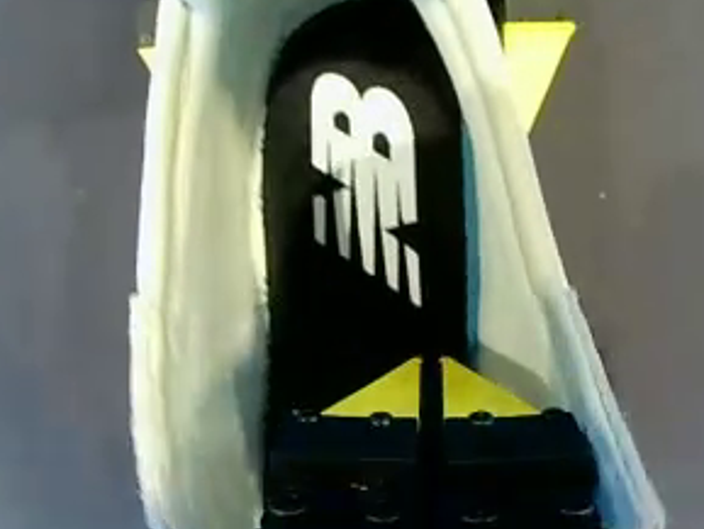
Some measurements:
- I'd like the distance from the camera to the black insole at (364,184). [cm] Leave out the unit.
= 12.9
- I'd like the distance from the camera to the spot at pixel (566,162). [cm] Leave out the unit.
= 16.2
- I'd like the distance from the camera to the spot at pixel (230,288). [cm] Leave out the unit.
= 11.6
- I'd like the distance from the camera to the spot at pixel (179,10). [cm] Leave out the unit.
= 8.3
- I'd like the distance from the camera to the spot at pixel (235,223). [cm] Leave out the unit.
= 12.1
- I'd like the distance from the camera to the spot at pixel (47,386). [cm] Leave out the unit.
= 19.9
